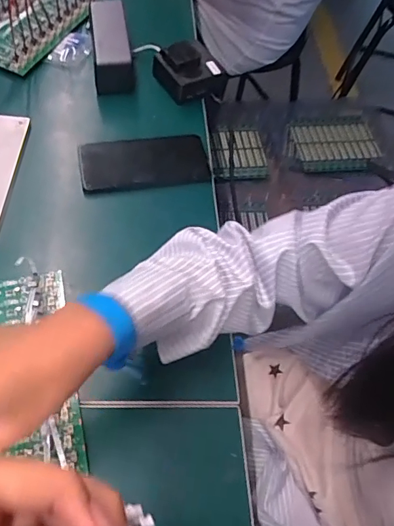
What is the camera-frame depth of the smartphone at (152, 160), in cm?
54.4
